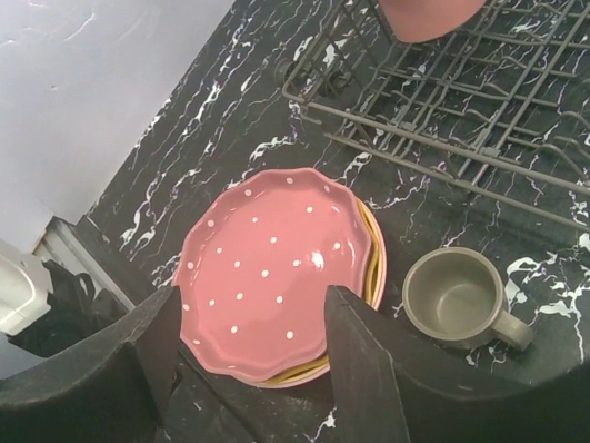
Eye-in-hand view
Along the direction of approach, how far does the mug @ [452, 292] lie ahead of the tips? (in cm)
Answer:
12.0
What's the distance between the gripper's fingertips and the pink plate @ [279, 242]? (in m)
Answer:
0.291
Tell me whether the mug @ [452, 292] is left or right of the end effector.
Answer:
right
